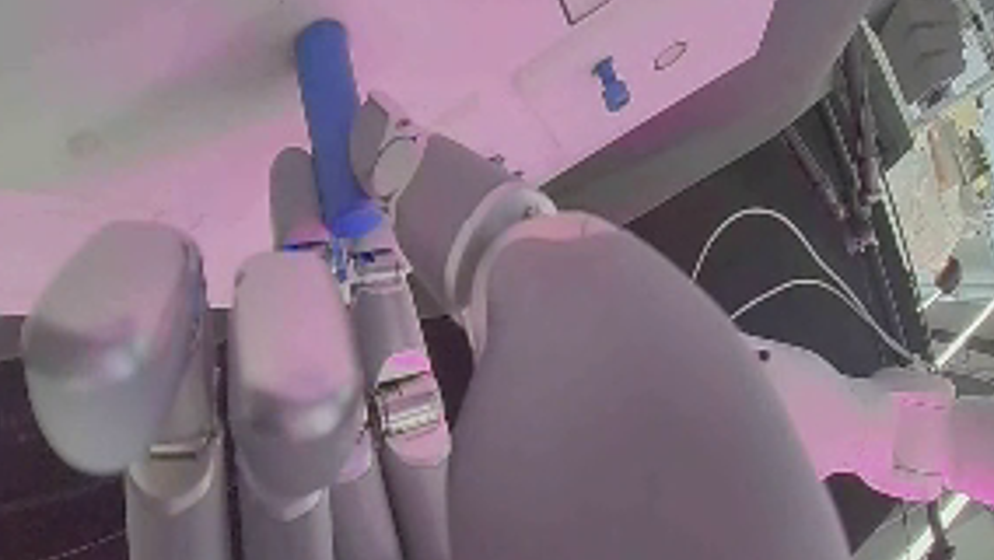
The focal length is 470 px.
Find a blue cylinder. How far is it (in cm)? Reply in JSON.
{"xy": [323, 47], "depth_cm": 12.2}
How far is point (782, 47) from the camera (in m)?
0.329
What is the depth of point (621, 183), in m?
0.491
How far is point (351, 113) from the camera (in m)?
0.121
